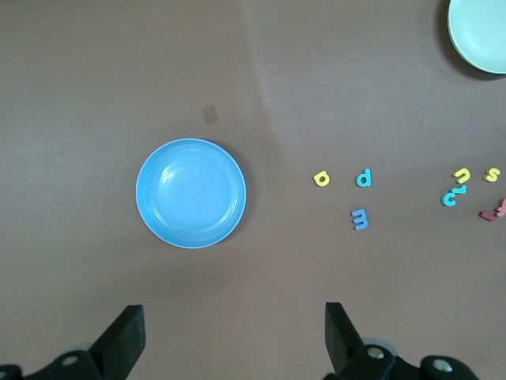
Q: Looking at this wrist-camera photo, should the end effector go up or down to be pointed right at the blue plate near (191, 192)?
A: Shift up.
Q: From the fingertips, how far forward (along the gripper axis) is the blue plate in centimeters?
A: Looks like 40.5 centimeters.
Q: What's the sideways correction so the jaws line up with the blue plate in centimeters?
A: Roughly 10.8 centimeters to the left.
